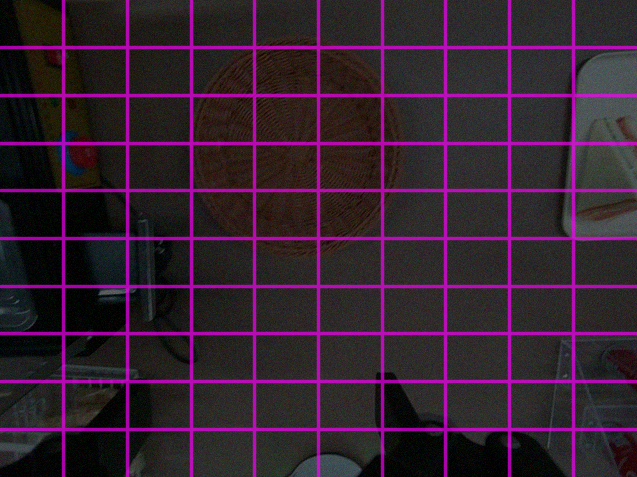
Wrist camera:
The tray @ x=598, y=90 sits 0.54 meters from the camera.
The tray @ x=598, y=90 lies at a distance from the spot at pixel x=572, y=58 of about 0.06 meters.
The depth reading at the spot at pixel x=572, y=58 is 0.53 meters.
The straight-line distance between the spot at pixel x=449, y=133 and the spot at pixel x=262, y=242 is 0.32 meters.
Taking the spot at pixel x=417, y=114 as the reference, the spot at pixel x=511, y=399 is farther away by 0.12 meters.
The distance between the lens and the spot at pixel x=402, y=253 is 0.61 meters.
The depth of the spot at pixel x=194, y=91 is 0.56 meters.
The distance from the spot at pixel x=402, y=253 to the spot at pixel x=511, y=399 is 0.34 meters.
